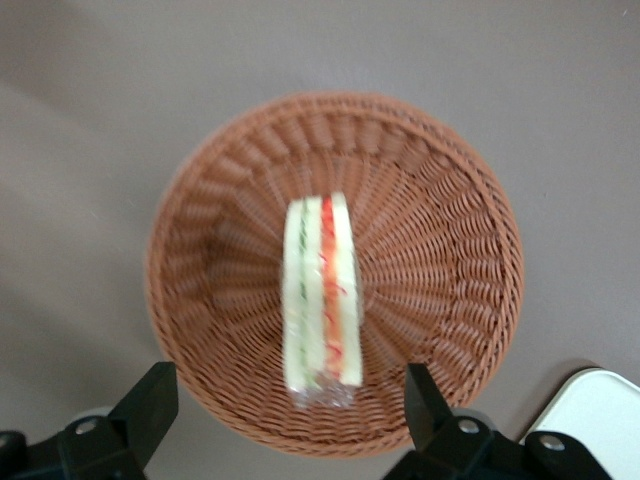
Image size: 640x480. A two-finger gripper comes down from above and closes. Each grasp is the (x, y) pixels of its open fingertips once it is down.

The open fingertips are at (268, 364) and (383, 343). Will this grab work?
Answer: Yes

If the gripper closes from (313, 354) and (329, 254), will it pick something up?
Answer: No

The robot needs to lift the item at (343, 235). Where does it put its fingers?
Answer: [[268, 306], [373, 305]]

